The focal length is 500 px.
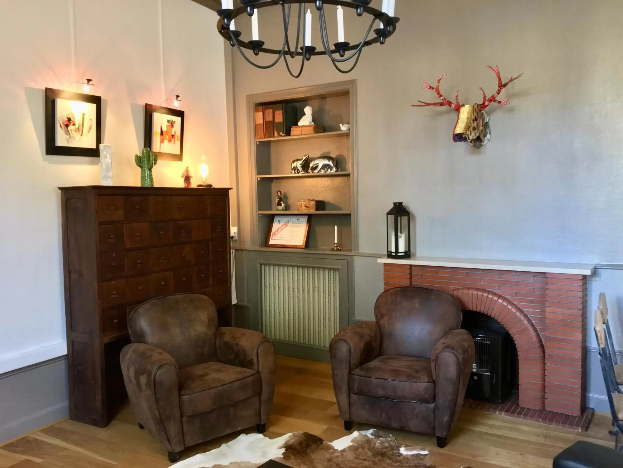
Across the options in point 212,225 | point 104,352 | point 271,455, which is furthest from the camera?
point 212,225

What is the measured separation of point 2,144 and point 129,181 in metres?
0.97

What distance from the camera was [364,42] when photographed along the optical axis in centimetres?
191

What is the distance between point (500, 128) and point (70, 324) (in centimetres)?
340

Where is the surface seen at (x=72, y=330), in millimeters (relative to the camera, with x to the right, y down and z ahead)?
(-1673, 675, 3492)

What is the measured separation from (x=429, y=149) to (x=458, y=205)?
1.66 feet

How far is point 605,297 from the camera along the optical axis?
296 cm

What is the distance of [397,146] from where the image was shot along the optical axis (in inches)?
163

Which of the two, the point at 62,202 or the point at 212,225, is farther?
the point at 212,225

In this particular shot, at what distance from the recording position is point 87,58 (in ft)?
12.0

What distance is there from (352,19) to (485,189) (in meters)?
1.82

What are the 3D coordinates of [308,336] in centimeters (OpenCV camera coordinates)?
(-3, 97, 475)

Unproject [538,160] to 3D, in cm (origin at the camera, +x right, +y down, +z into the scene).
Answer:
(162, -53, 357)

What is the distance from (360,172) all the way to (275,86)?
1.22m

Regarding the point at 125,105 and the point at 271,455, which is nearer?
the point at 271,455

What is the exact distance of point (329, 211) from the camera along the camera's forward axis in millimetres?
4551

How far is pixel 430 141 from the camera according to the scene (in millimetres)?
3979

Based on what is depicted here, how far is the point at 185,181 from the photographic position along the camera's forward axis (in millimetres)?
4457

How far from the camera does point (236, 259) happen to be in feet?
16.6

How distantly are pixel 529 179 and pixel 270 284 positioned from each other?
2.54 meters

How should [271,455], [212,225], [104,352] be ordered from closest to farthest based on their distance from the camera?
[271,455], [104,352], [212,225]

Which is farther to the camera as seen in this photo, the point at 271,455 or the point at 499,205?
the point at 499,205

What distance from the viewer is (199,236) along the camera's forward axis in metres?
4.06
